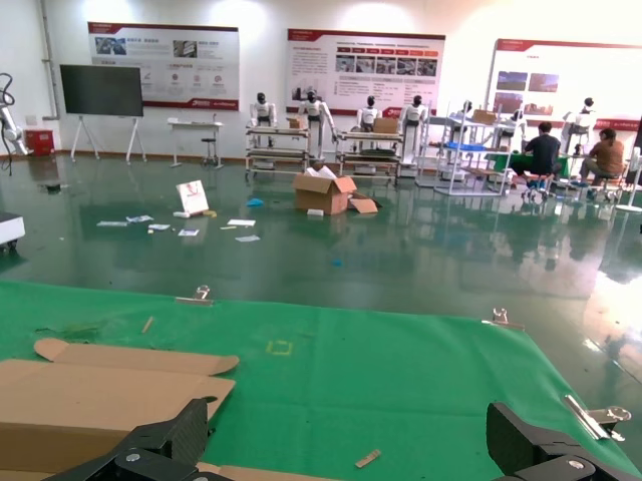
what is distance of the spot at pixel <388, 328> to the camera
Somewhere near 70.9 centimeters.
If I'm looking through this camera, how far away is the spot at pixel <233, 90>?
Close to 709.3 centimeters.
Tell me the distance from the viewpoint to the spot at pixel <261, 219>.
Its depth is about 416.5 centimeters.
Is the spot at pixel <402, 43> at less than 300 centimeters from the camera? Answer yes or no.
No.
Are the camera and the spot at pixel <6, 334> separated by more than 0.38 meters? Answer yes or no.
Yes.
